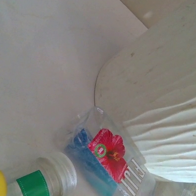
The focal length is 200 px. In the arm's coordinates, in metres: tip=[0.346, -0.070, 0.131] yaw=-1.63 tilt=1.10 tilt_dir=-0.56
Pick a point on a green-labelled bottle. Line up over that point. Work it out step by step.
Green-labelled bottle: pixel (38, 189)
Spot straight below the gripper: (35, 187)
Gap right in the image ≈ 0.003 m
Gap up in the image ≈ -0.002 m
Image right, in the arm's axes = (cos(yaw), sin(yaw)) = (cos(-1.63), sin(-1.63)) = (-0.059, -0.998)
Image up, in the arm's axes = (-sin(yaw), cos(yaw)) = (0.998, -0.059)
Move = gap right × image right + gap up × image up = 0.003 × (-0.059, -0.998) + (-0.002) × (0.998, -0.059) = (-0.002, -0.003) m
Goal = tip + move = (0.346, -0.070) + (-0.002, -0.003) = (0.344, -0.073) m
Length of the move = √((-0.002)² + (-0.003)²) = 0.004 m
Lined up already (within 0.02 m)? 0.004 < 0.02, so yes
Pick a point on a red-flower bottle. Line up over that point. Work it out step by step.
Red-flower bottle: pixel (113, 172)
Spot straight below the gripper: (35, 187)
Gap right in the image ≈ 0.076 m
Gap up in the image ≈ 0.016 m
Image right, in the arm's axes = (cos(yaw), sin(yaw)) = (cos(-1.63), sin(-1.63)) = (-0.059, -0.998)
Image up, in the arm's axes = (-sin(yaw), cos(yaw)) = (0.998, -0.059)
Move = gap right × image right + gap up × image up = 0.076 × (-0.059, -0.998) + 0.016 × (0.998, -0.059) = (0.011, -0.077) m
Goal = tip + move = (0.346, -0.070) + (0.011, -0.077) = (0.357, -0.147) m
Length of the move = √(0.011² + (-0.077)²) = 0.078 m
Lined up already (within 0.02 m)? 0.078 ≥ 0.02, so no
